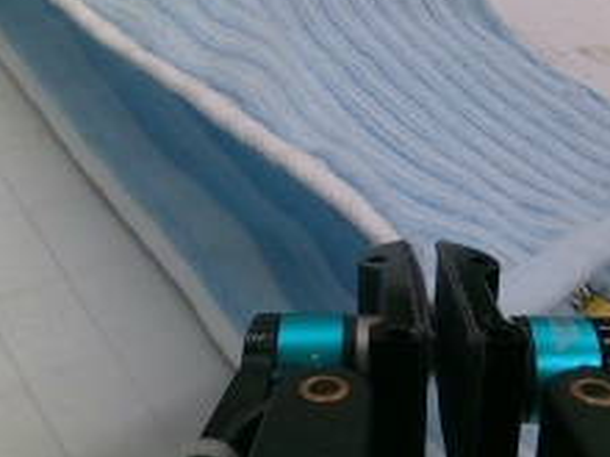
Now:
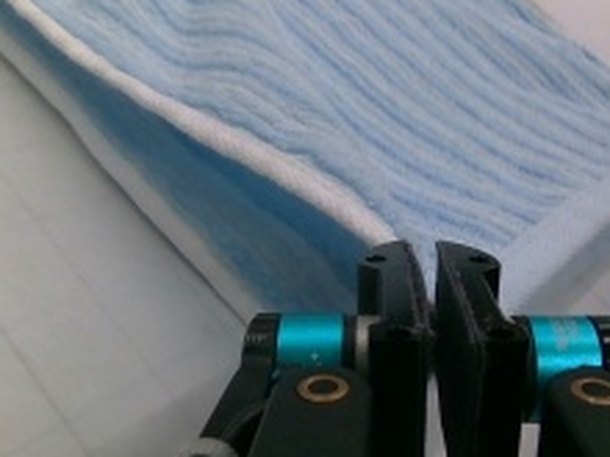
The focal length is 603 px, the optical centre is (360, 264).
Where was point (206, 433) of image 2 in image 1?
on the gripper
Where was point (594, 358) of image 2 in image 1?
on the gripper
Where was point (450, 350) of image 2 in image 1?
on the gripper
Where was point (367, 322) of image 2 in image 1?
on the gripper
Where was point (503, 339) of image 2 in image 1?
on the gripper
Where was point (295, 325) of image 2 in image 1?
on the gripper
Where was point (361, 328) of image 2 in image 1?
on the gripper
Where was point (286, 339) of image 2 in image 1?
on the gripper
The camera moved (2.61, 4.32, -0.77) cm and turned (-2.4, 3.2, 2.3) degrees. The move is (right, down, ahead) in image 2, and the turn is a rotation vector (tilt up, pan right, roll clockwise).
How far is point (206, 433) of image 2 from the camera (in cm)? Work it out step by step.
In image 1: it moves with the camera, so can't triangulate
Depth ~ 6.9 cm
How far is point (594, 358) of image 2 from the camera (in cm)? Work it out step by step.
In image 1: it moves with the camera, so can't triangulate
Depth ~ 8.0 cm
